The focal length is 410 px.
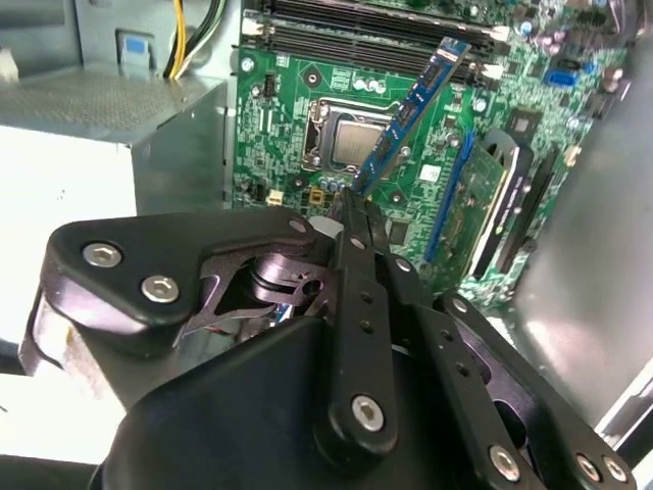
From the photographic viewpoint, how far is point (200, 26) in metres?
0.245

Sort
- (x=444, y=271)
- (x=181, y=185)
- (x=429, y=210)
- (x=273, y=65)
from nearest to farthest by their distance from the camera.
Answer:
1. (x=181, y=185)
2. (x=273, y=65)
3. (x=444, y=271)
4. (x=429, y=210)

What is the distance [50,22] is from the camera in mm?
238

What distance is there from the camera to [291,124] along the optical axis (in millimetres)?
283

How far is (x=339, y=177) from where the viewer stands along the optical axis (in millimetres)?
300

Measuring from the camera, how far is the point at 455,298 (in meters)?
0.127

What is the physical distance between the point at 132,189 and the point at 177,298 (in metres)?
0.101

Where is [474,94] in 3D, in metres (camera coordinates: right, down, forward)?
(0.100, -0.098, 0.268)

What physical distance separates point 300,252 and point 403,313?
0.034 meters

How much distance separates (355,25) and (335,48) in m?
0.018

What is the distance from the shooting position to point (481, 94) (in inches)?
10.56

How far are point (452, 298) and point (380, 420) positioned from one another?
0.069 metres

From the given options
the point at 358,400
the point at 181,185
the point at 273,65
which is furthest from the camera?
the point at 273,65

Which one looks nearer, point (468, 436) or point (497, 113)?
point (468, 436)

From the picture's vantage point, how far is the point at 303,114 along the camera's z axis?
0.280 m

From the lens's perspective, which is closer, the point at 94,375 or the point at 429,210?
the point at 94,375

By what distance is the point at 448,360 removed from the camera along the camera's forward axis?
0.088 m

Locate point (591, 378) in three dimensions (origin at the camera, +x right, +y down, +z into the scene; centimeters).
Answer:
(16.8, 8.6, 25.2)

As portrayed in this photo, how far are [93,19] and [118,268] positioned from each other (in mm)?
268

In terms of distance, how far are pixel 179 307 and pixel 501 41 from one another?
24.5 centimetres

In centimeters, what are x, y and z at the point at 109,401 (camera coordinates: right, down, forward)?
(-3.6, 2.6, 6.6)

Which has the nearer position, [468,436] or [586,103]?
[468,436]

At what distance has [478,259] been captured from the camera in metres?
0.251
